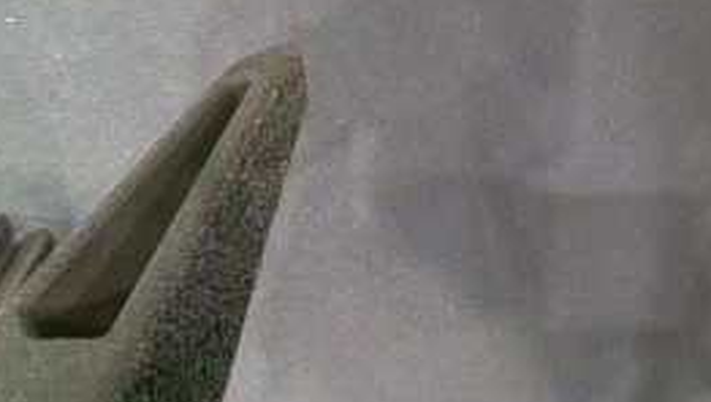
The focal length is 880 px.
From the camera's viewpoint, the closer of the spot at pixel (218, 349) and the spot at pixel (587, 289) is the spot at pixel (218, 349).
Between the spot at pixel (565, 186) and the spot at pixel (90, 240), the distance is 142 millimeters.
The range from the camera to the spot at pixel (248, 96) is 113 millimeters.
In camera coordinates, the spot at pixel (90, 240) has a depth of 94 millimeters.
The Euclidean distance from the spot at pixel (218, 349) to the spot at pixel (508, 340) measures 154 millimeters.
